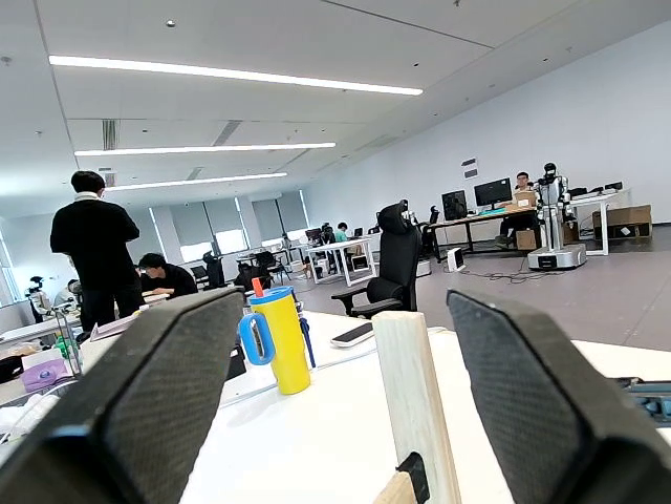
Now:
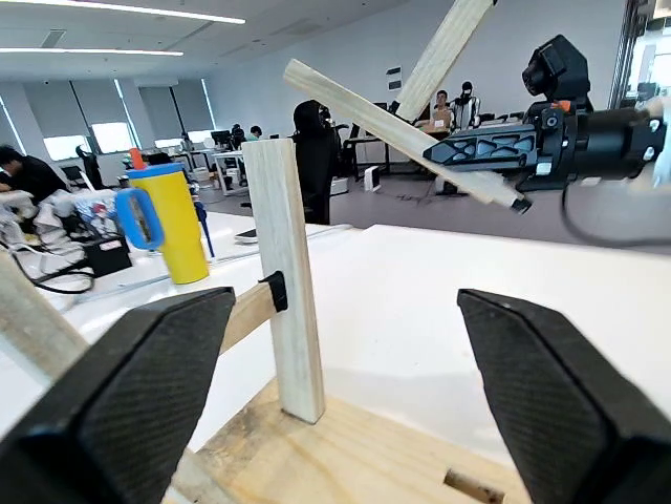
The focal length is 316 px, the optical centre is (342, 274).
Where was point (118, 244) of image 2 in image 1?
[236, 352]
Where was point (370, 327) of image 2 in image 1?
[485, 472]
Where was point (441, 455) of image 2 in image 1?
out of view
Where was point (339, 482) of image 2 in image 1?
out of view
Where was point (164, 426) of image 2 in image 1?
on the gripper
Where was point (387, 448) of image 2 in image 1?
out of view
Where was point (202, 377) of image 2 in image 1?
on the gripper
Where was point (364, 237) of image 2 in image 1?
hidden
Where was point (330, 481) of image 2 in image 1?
out of view
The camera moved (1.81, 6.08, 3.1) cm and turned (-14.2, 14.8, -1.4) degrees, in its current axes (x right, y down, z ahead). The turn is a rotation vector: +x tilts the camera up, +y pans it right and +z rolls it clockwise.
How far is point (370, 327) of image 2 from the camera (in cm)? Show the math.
Match in image 1: (485, 472)
Lens distortion: small
With the camera's turn undone = (485, 472) rotated by (14.2, -14.8, 1.4) degrees = (382, 368)
Parallax in y = 368 − 327 = 41 px
Pixels from centre = 368 − 274 = 94 px
Depth = (focal length × move down − pixels from centre × move ahead) / parallax = (316 × 6.08 − 94 × 3.1) / 41 = (1921.28 − 291.4) / 41 = 1629.88 / 41 = 39.8 cm
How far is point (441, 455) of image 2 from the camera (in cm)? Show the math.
Match in image 1: out of view, so can't triangulate
Depth ≈ 22.5 cm
